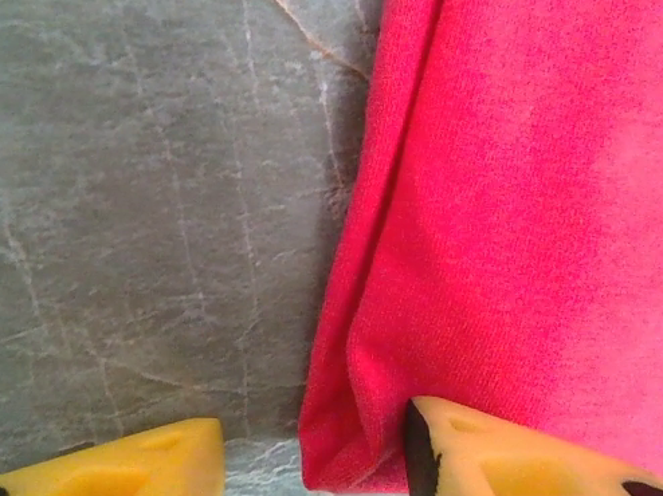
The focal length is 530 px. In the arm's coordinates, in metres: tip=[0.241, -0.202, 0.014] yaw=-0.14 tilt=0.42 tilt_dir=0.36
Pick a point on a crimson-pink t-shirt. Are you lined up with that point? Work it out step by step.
Crimson-pink t-shirt: at (352, 447)
Spot straight below the gripper: (309, 424)
Gap right in the picture ≈ 0.006 m
Gap up in the picture ≈ -0.003 m
Picture right, in the arm's axes = (cos(yaw), sin(yaw)) = (cos(-0.14), sin(-0.14)) = (0.990, -0.140)
Picture up, in the arm's axes = (-sin(yaw), cos(yaw)) = (0.140, 0.990)
Move = gap right * picture right + gap up * picture up = 0.006 * (0.990, -0.140) + (-0.003) * (0.140, 0.990) = (0.006, -0.004) m
Goal = tip + move = (0.241, -0.202) + (0.006, -0.004) = (0.247, -0.206) m
Length of the move = sqrt(0.006^2 + (-0.004)^2) = 0.007 m
Lined up (within 0.02 m)? 0.007 < 0.02, so yes
